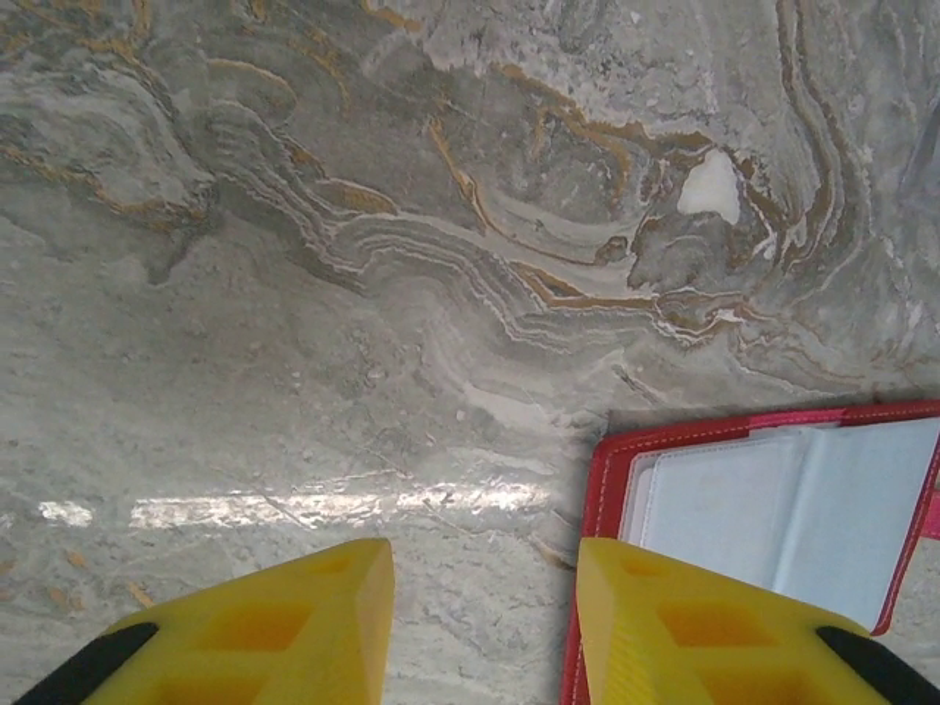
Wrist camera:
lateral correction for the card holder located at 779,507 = right
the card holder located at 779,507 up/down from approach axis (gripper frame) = 56 mm down
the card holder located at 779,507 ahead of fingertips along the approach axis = 81 mm
